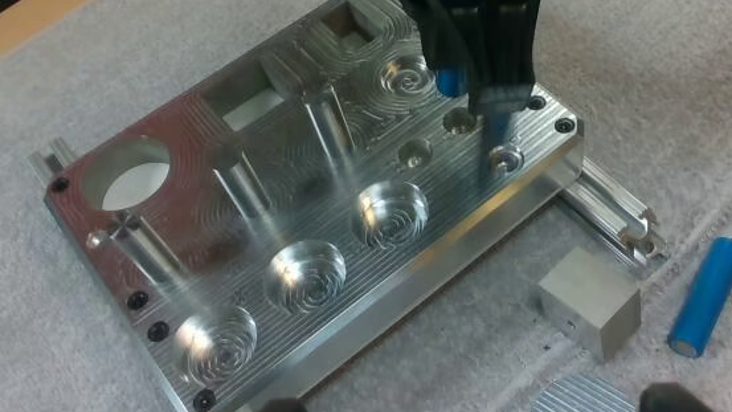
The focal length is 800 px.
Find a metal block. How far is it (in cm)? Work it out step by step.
Pixel: (589, 297)
Opposite edges: (556, 266), (629, 335)
Span in pixels = √((629 - 556)² + (335 - 266)²) = 100 px
Physical span ≈ 5.2 cm
Depth = focal length · physical span / span in pixels = 800 · 5.2 / 100 = 41.6 cm
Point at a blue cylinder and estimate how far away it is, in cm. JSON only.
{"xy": [712, 284], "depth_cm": 41.0}
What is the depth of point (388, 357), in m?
0.43
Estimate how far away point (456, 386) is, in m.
0.41
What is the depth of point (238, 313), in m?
0.39
